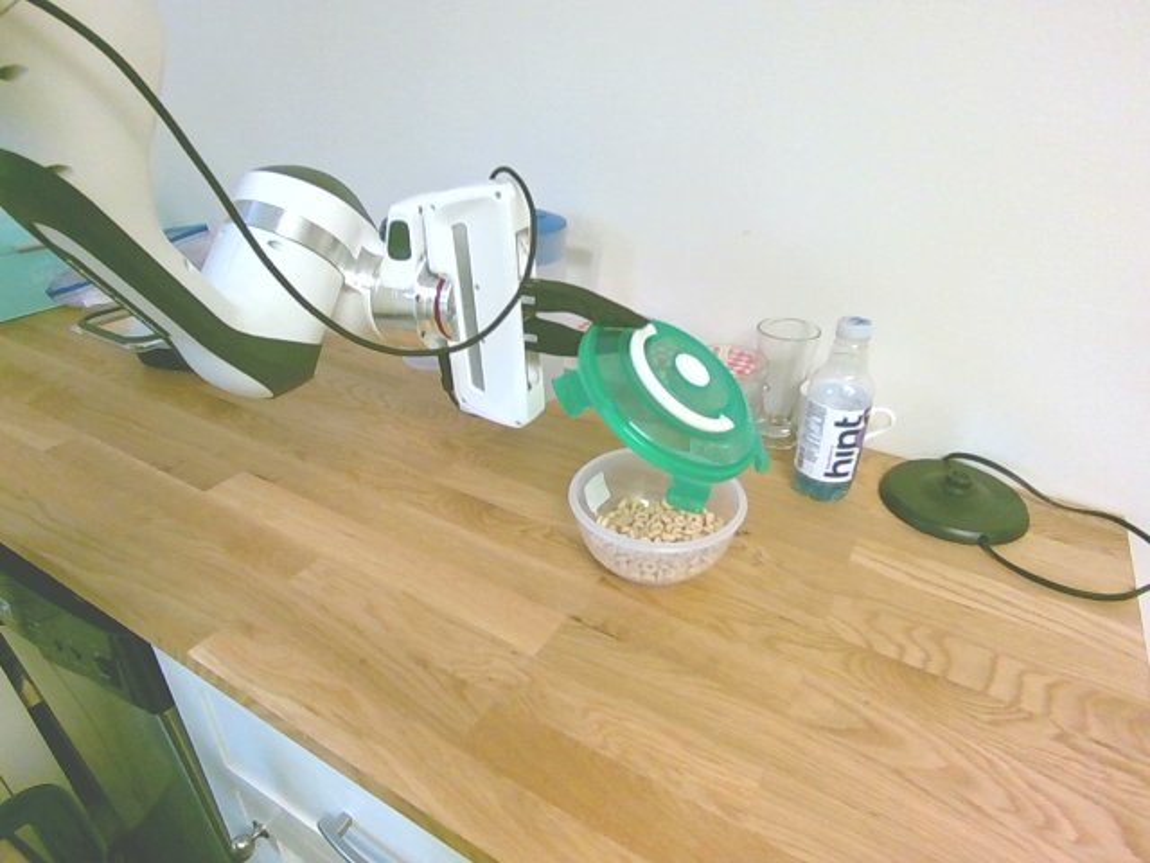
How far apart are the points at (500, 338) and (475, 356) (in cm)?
3.6
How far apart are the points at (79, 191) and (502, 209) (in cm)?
25.5
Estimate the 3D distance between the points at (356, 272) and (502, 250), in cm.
13.2
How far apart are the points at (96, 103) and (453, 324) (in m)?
0.289
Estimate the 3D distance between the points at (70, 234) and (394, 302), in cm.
23.5
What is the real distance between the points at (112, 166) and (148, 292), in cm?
7.8
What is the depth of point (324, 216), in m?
0.523
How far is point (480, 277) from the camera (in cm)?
54.7
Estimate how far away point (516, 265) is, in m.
0.553
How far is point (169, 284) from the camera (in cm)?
41.1
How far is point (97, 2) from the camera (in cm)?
30.4
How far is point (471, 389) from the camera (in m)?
0.612
